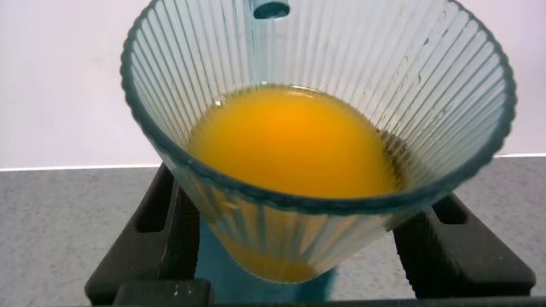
the tub at pixel (213,261) vs point (36,134) nearer ... the tub at pixel (213,261)
point (17,30) distance from viewpoint ... 30.7 centimetres
more remote of point (107,168) and point (411,262) ... point (107,168)
larger camera distance point (452,215) or point (90,85) ... point (90,85)
Distance (the tub at pixel (213,261), point (107,168)) ... 26.2 centimetres
point (452,215) to point (90,85) straight line ... 41.5 centimetres
depth at point (535,129) ... 41.1 centimetres
